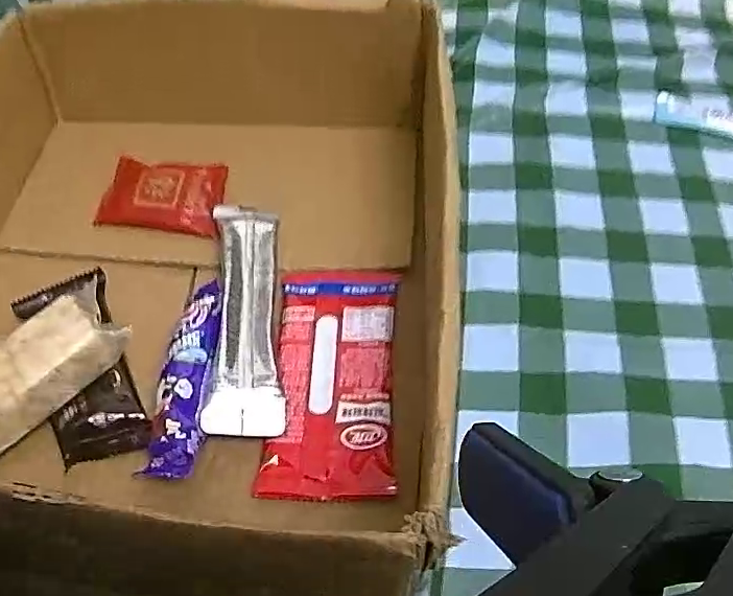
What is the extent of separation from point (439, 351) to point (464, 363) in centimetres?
15.1

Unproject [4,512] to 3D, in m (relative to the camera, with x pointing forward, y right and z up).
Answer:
(0.253, -0.127, -0.080)

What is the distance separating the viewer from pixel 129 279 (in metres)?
0.44

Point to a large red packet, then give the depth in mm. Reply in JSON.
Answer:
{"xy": [338, 380], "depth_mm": 382}

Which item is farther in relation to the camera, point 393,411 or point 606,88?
point 606,88

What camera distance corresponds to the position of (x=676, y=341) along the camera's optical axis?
1.424ft

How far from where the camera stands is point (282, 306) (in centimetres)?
41.6

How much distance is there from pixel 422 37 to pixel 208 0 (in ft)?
0.44

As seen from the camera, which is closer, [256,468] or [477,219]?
[256,468]

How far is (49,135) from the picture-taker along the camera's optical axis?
1.691ft

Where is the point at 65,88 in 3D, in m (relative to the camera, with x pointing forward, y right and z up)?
(0.507, -0.209, 0.147)

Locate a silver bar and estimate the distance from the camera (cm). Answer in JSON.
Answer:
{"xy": [250, 322], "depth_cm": 39.8}

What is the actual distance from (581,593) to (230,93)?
47.9cm

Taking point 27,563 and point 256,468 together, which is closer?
point 27,563

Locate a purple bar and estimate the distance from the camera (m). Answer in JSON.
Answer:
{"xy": [187, 380], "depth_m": 0.365}

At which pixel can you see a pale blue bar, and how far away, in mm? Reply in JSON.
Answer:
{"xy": [719, 120], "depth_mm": 548}

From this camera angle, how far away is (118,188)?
18.67 inches

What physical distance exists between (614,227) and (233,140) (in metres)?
0.26

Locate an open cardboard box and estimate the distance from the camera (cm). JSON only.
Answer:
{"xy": [440, 212], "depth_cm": 34.3}

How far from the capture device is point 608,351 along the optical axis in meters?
0.43

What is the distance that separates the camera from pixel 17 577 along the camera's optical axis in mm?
298

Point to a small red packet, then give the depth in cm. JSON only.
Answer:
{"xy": [161, 193], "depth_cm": 46.4}

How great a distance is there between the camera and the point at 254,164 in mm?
500
